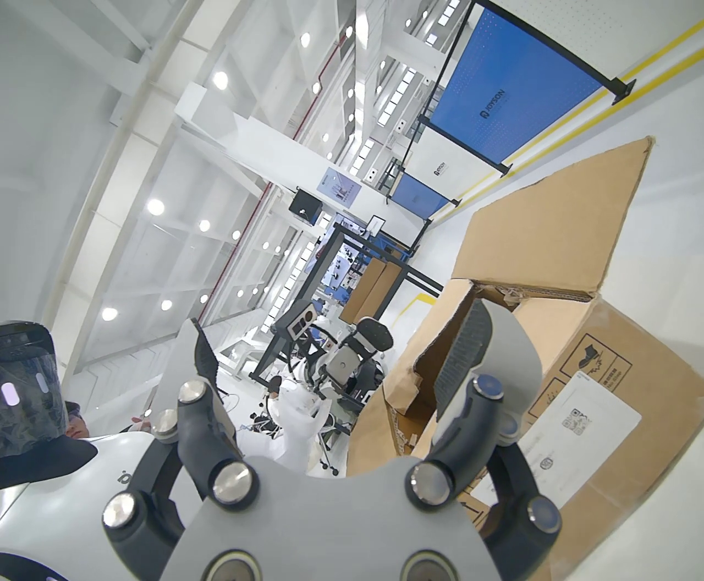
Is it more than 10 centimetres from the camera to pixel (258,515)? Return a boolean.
false

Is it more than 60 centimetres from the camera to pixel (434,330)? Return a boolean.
false

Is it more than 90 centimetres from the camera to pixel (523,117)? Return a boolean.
true

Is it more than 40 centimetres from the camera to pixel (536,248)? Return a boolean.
false

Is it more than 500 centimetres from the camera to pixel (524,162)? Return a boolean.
false

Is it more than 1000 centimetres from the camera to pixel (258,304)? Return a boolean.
false

